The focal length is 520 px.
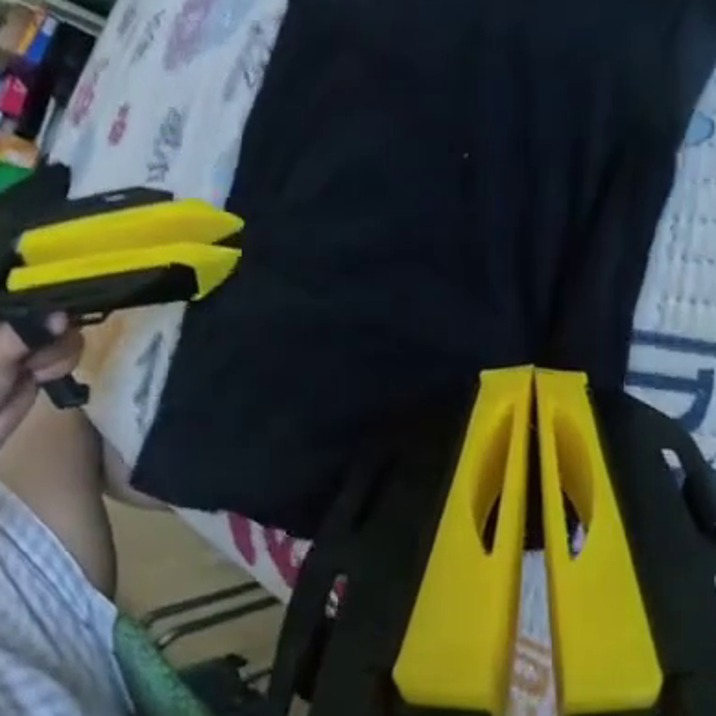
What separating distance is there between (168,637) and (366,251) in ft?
1.231

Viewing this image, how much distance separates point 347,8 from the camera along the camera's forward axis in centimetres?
23.7

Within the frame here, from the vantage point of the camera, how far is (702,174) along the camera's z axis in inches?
4.78

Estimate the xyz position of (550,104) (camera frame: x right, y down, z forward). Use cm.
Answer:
(5.9, -8.6, 15.4)

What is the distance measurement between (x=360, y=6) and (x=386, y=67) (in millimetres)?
54

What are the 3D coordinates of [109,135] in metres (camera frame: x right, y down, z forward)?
(-0.274, -0.226, 0.511)

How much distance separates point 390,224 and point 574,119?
0.078 meters

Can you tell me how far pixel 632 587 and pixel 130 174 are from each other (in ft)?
1.591

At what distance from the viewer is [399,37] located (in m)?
0.207

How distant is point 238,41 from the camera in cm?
33.8

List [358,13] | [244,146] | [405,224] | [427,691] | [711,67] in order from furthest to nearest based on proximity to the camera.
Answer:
[244,146] → [358,13] → [405,224] → [711,67] → [427,691]

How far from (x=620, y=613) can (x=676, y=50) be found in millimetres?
163

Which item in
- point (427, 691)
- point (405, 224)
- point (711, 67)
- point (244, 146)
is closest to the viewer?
point (427, 691)

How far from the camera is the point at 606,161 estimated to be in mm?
140

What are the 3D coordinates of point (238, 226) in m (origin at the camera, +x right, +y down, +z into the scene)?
(-0.062, -0.065, 0.263)

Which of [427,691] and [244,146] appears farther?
[244,146]

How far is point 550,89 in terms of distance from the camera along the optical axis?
0.155m

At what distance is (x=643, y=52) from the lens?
133mm

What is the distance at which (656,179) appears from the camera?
12.9 cm

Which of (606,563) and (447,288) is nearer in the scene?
(606,563)

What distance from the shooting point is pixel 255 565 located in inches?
10.05

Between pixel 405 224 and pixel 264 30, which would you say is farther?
pixel 264 30

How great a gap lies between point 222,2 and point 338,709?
1.564 ft
